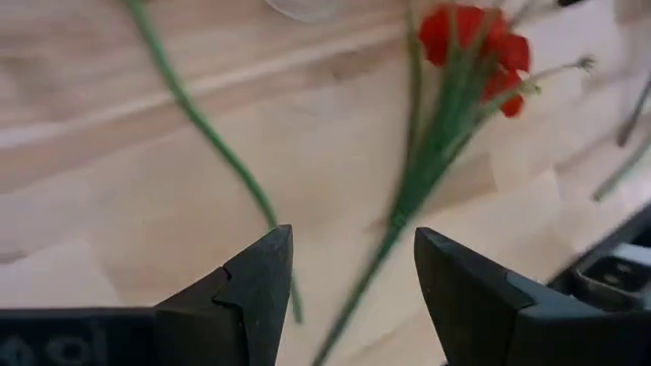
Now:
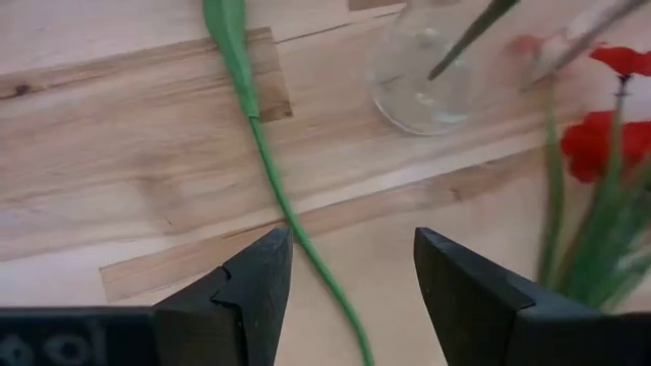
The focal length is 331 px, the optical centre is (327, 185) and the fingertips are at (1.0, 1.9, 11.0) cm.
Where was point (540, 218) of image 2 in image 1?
[405, 97]
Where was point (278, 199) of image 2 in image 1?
[170, 83]
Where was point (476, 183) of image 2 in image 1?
[354, 67]
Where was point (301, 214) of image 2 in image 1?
[196, 95]
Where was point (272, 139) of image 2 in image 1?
[158, 21]
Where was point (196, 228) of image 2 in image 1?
[82, 112]
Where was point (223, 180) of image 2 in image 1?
[104, 63]
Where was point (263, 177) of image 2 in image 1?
[151, 60]
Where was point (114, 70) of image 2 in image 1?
out of view
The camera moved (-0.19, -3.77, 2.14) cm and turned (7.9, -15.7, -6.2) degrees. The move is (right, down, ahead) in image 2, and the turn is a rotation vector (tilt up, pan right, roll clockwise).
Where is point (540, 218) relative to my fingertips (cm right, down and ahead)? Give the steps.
Match in image 1: (405, 97)
Lens distortion: small
Without the rotation = (405, 97) rotated by (-7.9, 15.7, 6.2) degrees = (514, 152)
Disparity in y = 152 - 218 = -66 px
Pixels from centre = 152 - 185 = -33 px
Depth = (focal length * move down - pixels from centre * move ahead) / disparity = (331 * (-3.77) - (-33) * 2.14) / (-66) = (-1247.87 - (-70.62)) / (-66) = -1177.25 / (-66) = 17.8 cm
Right of the camera ≈ 11.6 cm
Down from the camera ≈ 1.8 cm
From the fingertips = (right, down, depth) - fingertips = (11.6, 1.8, 17.8) - (1.0, 1.9, 11.0) = (10.6, -0.1, 6.8) cm
Between the fingers? no
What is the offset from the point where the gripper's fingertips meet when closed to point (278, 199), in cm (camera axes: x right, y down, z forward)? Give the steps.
Match in image 1: (170, 83)
Lens distortion: small
Without the rotation = (170, 83) rotated by (-7.9, 15.7, 6.2) degrees = (282, 128)
Disparity in y = 128 - 199 = -71 px
Pixels from centre = 128 - 185 = -57 px
Depth = (focal length * move down - pixels from centre * move ahead) / disparity = (331 * (-3.77) - (-57) * 2.14) / (-71) = (-1247.87 - (-121.98)) / (-71) = -1125.89 / (-71) = 15.9 cm
Right of the camera = (x - centre x) * depth / focal length = (278 - 327) * 15.9 / 331 = -2.4 cm
Down from the camera = (y - centre y) * depth / focal length = (199 - 185) * 15.9 / 331 = 0.7 cm
From the fingertips = (right, down, depth) - fingertips = (-2.4, 0.7, 15.9) - (1.0, 1.9, 11.0) = (-3.4, -1.2, 4.9) cm
Between the fingers? no
